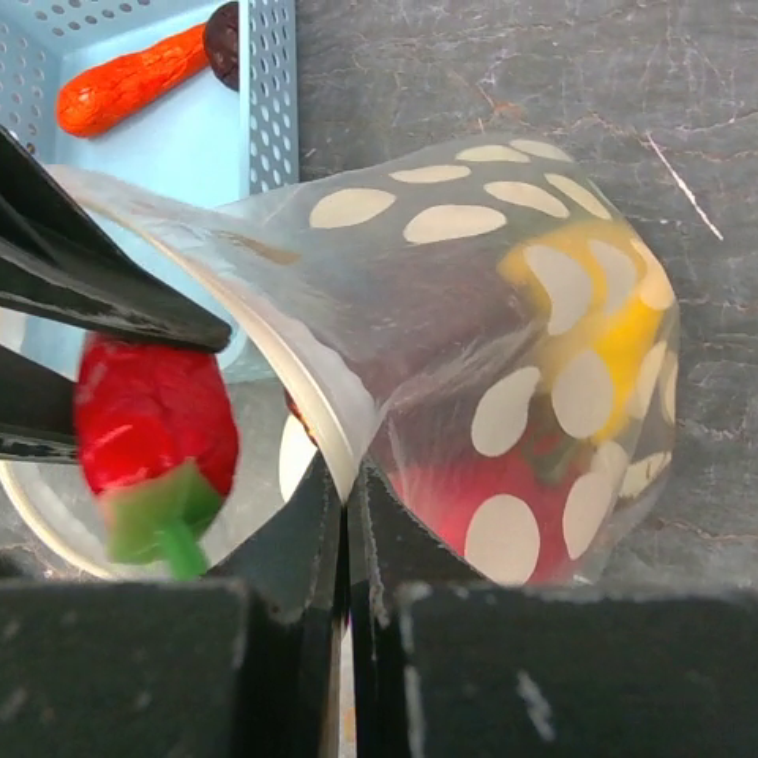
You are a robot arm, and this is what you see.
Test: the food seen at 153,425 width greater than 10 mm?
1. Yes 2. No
1
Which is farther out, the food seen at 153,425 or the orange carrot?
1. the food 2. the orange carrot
2
